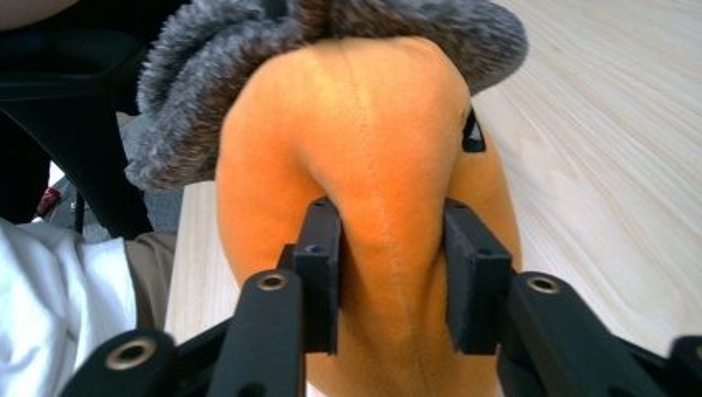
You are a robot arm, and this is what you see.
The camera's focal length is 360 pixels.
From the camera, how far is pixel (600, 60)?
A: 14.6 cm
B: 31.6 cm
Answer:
B: 31.6 cm
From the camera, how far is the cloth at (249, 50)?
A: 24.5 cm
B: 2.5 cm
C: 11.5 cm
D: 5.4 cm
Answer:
C: 11.5 cm
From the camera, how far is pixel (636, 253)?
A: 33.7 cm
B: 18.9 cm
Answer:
B: 18.9 cm
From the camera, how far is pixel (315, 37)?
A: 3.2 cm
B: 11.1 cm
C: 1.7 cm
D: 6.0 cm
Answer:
B: 11.1 cm
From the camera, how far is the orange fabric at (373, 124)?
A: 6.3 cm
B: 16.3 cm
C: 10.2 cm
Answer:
C: 10.2 cm
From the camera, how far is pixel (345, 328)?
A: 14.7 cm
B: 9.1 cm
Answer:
B: 9.1 cm
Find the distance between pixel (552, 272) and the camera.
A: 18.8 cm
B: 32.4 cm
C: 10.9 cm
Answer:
A: 18.8 cm
